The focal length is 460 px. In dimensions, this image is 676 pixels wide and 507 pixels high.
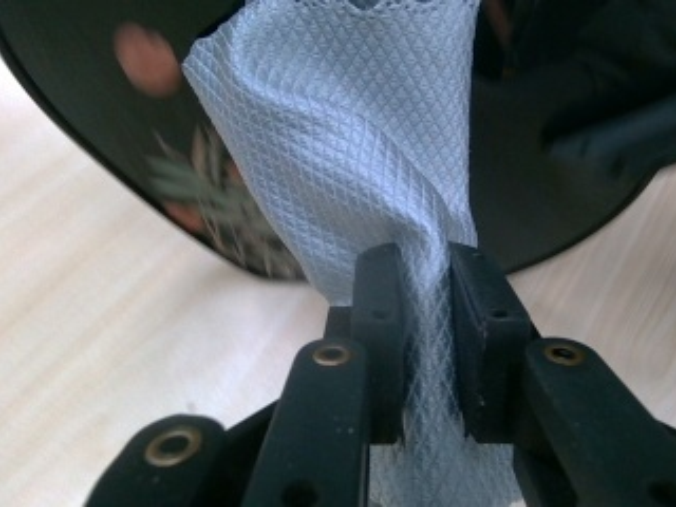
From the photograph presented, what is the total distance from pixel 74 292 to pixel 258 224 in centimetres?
10.4

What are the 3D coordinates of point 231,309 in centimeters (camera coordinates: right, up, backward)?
(-4.9, -2.6, -21.6)

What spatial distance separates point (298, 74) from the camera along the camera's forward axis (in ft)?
0.315

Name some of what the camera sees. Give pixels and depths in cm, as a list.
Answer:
- cloth (351,138): 9.6 cm
- patterned dish (87,96): 12.9 cm

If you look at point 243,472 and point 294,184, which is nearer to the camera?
point 243,472

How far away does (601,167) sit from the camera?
0.490 feet

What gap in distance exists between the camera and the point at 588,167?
6.04 inches

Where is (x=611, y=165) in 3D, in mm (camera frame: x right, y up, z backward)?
(91, 29, -144)

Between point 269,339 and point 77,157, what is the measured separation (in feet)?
0.462

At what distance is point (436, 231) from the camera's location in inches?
3.73

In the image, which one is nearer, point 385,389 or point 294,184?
point 385,389

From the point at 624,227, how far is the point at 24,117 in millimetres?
326

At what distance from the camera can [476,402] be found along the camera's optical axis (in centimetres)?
7.6

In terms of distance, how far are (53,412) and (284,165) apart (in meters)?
0.167

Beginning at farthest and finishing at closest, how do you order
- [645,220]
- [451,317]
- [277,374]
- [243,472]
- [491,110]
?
[645,220] > [277,374] > [491,110] > [451,317] > [243,472]

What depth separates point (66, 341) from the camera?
0.210 metres

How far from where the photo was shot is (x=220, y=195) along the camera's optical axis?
162mm

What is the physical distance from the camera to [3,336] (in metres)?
0.211
